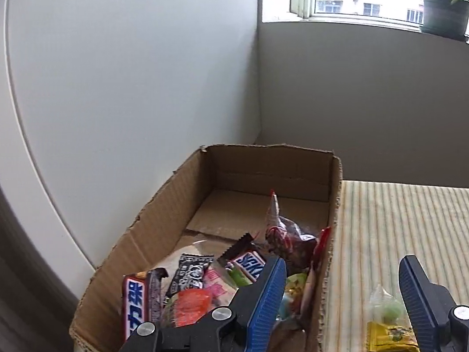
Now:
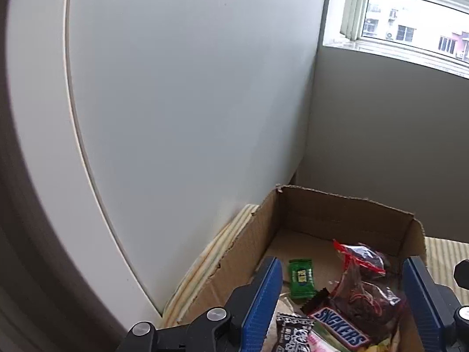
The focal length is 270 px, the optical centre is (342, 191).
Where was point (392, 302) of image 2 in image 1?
[305, 238]
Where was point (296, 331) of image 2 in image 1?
[191, 267]
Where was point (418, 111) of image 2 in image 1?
[366, 70]
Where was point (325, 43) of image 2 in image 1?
[265, 20]
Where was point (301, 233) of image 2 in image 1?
[233, 191]
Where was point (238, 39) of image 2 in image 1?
[156, 23]
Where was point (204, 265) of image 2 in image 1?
hidden
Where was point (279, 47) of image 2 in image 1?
[206, 26]
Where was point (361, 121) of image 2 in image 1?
[310, 89]
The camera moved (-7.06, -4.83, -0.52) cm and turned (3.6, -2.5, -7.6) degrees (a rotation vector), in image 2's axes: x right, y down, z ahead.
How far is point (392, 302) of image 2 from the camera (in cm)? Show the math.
In image 1: (305, 238)
Lens distortion: too large to triangulate
Depth by eye ≈ 21.4 cm
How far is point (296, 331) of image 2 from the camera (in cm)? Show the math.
In image 1: (191, 267)
Lens distortion: too large to triangulate
Depth by eye ≈ 16.6 cm
